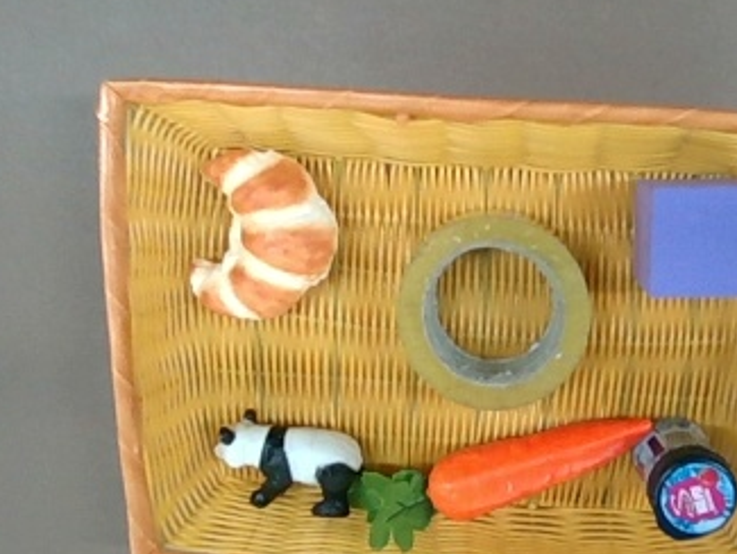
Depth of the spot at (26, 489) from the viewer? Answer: 61.4 centimetres.
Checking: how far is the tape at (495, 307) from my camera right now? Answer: 54.5 centimetres.
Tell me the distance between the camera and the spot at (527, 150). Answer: 50.6 centimetres.
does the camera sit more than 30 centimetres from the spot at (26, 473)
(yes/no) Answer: Yes.
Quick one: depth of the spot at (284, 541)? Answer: 54.3 centimetres.
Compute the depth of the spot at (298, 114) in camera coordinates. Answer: 49.7 centimetres.
